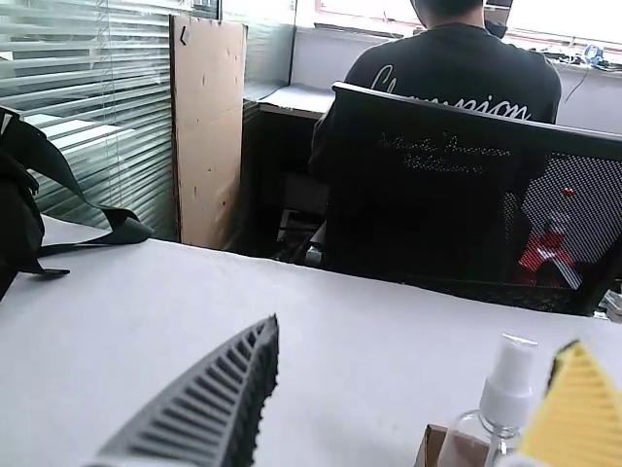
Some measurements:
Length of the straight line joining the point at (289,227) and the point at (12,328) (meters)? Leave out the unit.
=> 1.647
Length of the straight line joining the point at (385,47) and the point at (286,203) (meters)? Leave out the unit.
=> 1.177
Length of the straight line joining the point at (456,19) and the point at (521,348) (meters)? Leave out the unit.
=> 0.844
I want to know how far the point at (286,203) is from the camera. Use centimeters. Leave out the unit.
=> 203.5
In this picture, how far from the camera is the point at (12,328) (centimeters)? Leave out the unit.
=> 39.2
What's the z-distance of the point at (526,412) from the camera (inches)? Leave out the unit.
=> 8.7
